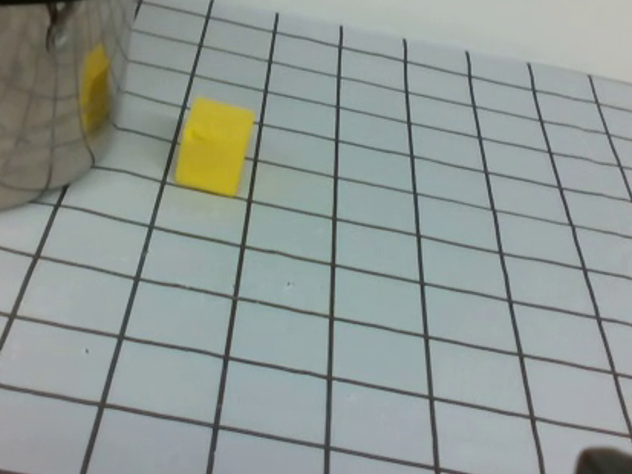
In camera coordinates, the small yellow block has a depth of 56.9 cm.
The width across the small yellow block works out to 4.0 cm.
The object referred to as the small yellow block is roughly 5.6 cm long.
